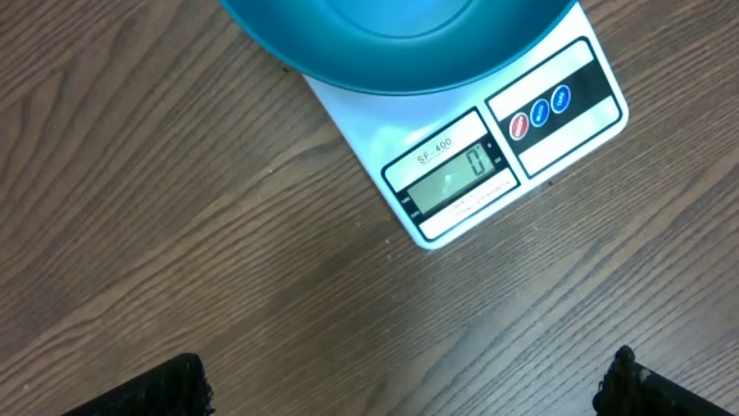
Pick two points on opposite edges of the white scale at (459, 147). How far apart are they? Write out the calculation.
True size ≈ 15.3 cm
Edges: (365, 167), (590, 25)
Size in the image = √((590 − 365)² + (167 − 25)²) = 266 px
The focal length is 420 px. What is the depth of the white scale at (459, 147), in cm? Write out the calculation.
Distance from the camera = focal length × true size ÷ size in the image = 420 × 15.3 ÷ 266 = 24.2 cm
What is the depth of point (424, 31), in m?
0.236
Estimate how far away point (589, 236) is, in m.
0.280
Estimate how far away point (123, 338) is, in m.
0.286
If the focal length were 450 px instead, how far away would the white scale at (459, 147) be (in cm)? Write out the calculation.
Distance from the camera = focal length × true size ÷ size in the image = 450 × 15.3 ÷ 266 = 25.9 cm
